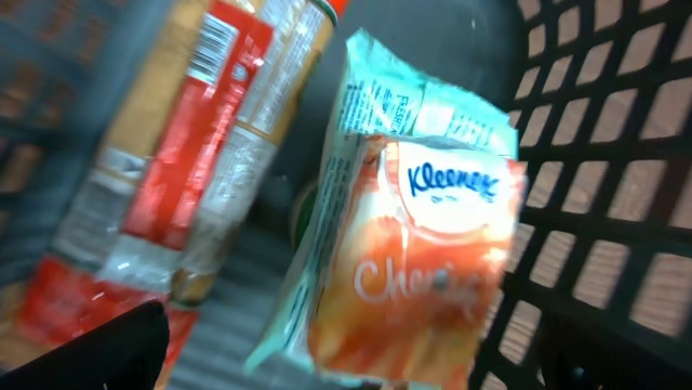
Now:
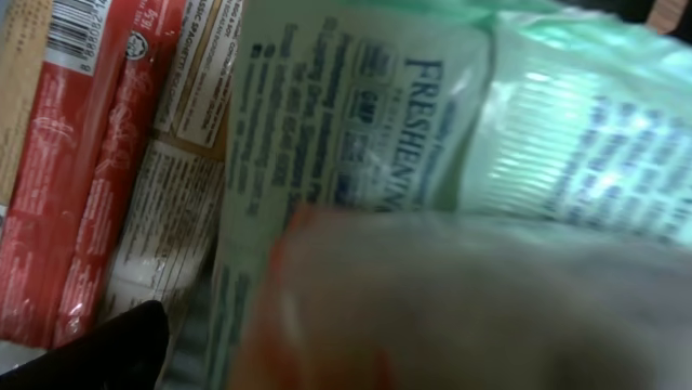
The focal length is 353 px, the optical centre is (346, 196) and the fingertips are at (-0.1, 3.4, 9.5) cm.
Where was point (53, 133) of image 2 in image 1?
[186, 115]
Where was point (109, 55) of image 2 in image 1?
[224, 75]
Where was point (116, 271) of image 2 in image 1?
[203, 204]
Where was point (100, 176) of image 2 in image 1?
[207, 142]
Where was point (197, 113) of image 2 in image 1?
[263, 113]
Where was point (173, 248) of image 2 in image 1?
[238, 193]
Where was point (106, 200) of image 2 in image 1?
[209, 158]
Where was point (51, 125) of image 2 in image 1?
[185, 110]
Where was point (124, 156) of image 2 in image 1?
[224, 132]
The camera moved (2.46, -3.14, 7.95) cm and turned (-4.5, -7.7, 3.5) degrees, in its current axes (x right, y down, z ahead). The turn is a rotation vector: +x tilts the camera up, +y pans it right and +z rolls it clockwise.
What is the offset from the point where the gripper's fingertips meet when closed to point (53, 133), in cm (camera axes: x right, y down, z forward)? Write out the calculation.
Match in image 1: (186, 115)
Lens distortion: small
Without the rotation = (186, 115) rotated by (4.5, 7.7, -3.5) degrees = (232, 98)
Disparity in x = 232 - 53 = 179 px
Pixels from centre = 232 - 346 = -114 px
Depth = (focal length * move right - pixels from centre * move ahead) / disparity = (353 * 2.46 - (-114) * 7.95) / 179 = (868.38 - (-906.3)) / 179 = 1774.68 / 179 = 9.9 cm
Right of the camera: about -8.4 cm
Down from the camera: about -1.8 cm
From the fingertips = (right, down, depth) - fingertips = (-8.4, -1.8, 9.9) - (-0.1, 3.4, 9.5) = (-8.3, -5.2, 0.4) cm
Is that point where the fingertips would close? no
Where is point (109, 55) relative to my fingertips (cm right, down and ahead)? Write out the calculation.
Match in image 1: (224, 75)
Lens distortion: small
Without the rotation = (224, 75) rotated by (4.5, 7.7, -3.5) degrees = (264, 55)
Disparity in x = 264 - 109 = 155 px
Pixels from centre = 264 - 346 = -82 px
Depth = (focal length * move right - pixels from centre * move ahead) / disparity = (353 * 2.46 - (-82) * 7.95) / 155 = (868.38 - (-651.9)) / 155 = 1520.28 / 155 = 9.8 cm
Right of the camera = (x - centre x) * depth / focal length = (109 - 346) * 9.8 / 353 = -6.6 cm
Down from the camera = (y - centre y) * depth / focal length = (55 - 196) * 9.8 / 353 = -3.9 cm
From the fingertips = (right, down, depth) - fingertips = (-6.6, -3.9, 9.8) - (-0.1, 3.4, 9.5) = (-6.5, -7.3, 0.3) cm
Is that point where the fingertips would close? no
